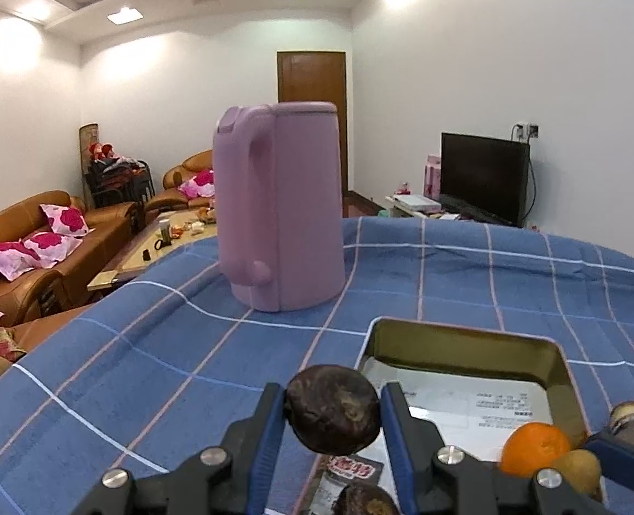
### What depth does the camera see pixel column 153, row 273 at in metres? No need to be exact.
0.4

### Compute the norm of the vector from pixel column 321, row 244 to pixel column 413, row 152. Measure in metres. No need to be exact.
2.7

### distance camera pixel column 190, row 171
Measure in metres. No need to be exact.
3.5

### how far is it pixel column 153, row 273 to pixel column 143, row 455
Measure in metres. No need to be exact.
0.3

### Where along the depth axis is pixel column 223, row 40, counting from the camera in metres? No need to be exact.
3.5

